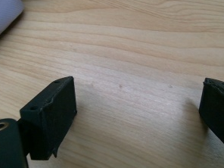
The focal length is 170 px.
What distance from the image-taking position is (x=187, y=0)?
0.145m

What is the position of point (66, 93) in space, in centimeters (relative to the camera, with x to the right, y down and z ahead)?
(-2.2, 0.4, 8.0)

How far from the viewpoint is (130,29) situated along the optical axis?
13.2 cm

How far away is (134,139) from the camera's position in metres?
0.094

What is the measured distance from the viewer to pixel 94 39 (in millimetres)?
129

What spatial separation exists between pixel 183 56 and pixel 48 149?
0.103m

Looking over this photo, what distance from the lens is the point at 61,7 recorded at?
14.8 centimetres

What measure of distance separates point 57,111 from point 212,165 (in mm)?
85

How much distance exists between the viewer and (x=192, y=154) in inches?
3.47

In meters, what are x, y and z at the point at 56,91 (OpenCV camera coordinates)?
(-0.024, 0.003, 0.074)

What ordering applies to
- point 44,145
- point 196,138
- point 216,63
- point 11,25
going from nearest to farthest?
point 44,145
point 196,138
point 216,63
point 11,25

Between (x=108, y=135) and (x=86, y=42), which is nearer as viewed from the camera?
(x=108, y=135)

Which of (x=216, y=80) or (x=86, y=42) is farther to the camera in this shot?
(x=86, y=42)

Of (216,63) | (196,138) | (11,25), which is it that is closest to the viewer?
(196,138)

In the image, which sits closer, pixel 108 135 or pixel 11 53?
pixel 108 135

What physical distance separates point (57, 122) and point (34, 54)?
75 millimetres

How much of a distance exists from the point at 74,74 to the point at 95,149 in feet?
0.169

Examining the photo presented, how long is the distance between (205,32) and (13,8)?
15.3 centimetres

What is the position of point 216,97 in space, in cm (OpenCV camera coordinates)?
(4.9, 0.6, 7.3)

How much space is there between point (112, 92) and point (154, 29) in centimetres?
6.5

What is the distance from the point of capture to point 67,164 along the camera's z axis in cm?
9.1

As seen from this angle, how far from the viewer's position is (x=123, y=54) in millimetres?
121

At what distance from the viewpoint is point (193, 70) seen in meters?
0.111
